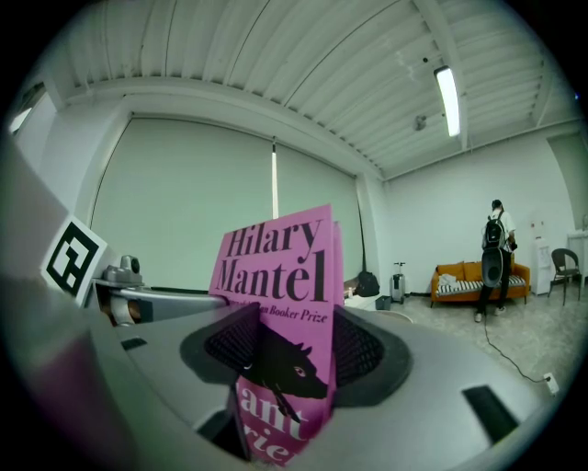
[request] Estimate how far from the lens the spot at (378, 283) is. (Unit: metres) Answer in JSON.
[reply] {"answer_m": 2.098}
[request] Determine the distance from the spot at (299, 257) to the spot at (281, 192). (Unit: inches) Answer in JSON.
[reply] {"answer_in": 58.5}
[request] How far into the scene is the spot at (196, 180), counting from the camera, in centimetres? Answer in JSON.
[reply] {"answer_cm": 100.4}
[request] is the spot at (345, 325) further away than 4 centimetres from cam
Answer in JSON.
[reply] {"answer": true}
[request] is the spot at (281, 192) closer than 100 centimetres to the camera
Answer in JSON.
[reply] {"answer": false}
